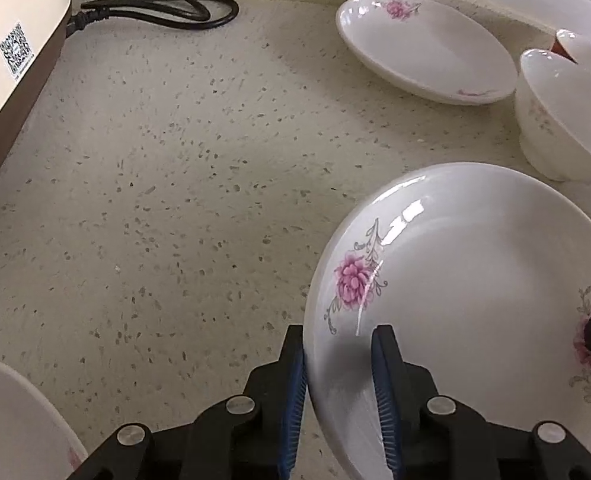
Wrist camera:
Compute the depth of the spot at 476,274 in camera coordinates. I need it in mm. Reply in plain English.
The spot at 476,274 lies at roughly 130 millimeters from the camera.
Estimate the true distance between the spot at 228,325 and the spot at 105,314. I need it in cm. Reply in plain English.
A straight line from the spot at 228,325 to the spot at 105,314 would be 6.3 centimeters long.
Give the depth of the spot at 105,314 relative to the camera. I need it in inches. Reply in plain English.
The z-distance from the camera to the spot at 105,314 is 6.3 inches.
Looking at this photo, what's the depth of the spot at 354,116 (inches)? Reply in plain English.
The distance from the camera to the spot at 354,116 is 8.8 inches.
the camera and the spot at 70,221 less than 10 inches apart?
Yes
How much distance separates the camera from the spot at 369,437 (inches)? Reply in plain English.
From the viewpoint of this photo, the spot at 369,437 is 4.2 inches away.
